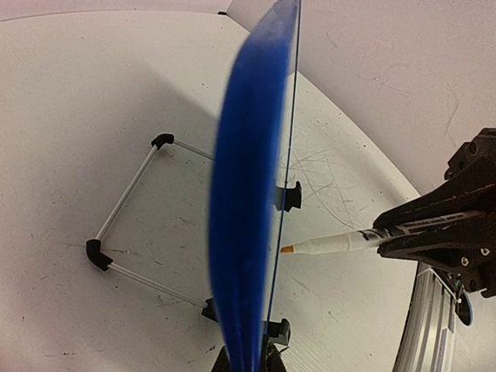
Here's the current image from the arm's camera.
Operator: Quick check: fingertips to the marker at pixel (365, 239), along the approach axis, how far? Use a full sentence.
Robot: Counting only the direction the gripper points, the marker at pixel (365, 239) is ahead of the jaw tips by 6.2 centimetres.
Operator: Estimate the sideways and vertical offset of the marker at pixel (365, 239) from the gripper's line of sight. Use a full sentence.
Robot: To point right at the marker at pixel (365, 239), I need to shift 5.9 centimetres to the right and 0.8 centimetres up.
